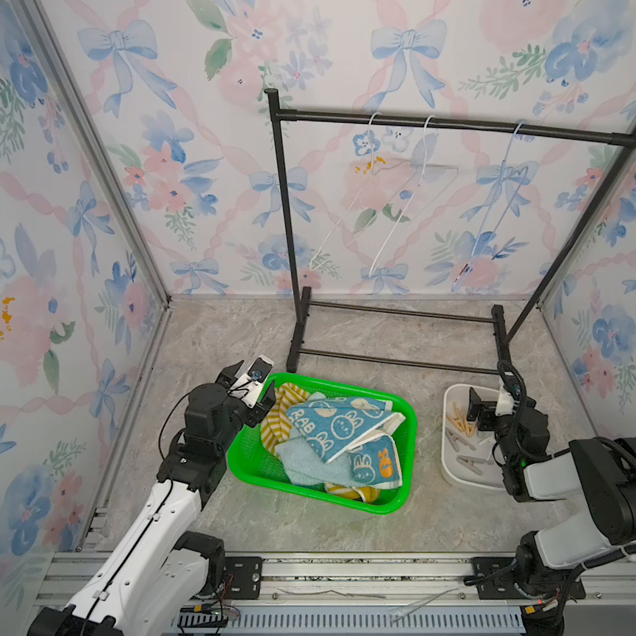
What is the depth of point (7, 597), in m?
0.673
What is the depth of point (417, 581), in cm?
77.1
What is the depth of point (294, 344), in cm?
111.1
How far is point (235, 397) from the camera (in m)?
0.702
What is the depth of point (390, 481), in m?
0.810
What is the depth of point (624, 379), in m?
0.927
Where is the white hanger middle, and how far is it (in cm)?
(424, 177), 97.5 cm
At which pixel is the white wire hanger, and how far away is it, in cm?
(394, 276), 121.8 cm
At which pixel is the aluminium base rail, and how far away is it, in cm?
(241, 593), 74.0 cm
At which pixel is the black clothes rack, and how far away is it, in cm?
(296, 353), 108.4 cm
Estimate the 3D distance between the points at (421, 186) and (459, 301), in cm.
40.2
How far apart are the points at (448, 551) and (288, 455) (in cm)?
37.5
